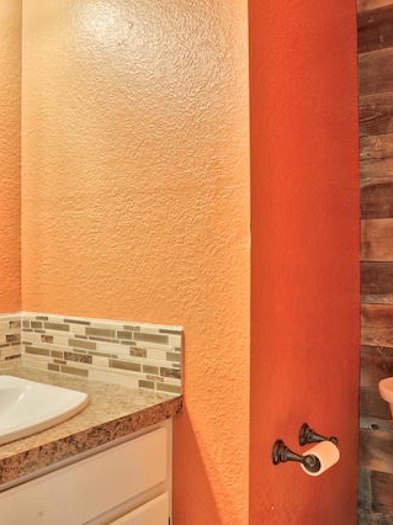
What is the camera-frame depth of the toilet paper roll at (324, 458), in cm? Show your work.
Opposite edges: (303, 470), (336, 446)
True size across the line of sight ≈ 9.0 cm
Apparent size = √((336 - 303)² + (470 - 446)²) = 41 px
Focal length ≈ 520 px
Depth = focal length · true size / apparent size = 520 · 9.0 / 41 = 114.1 cm
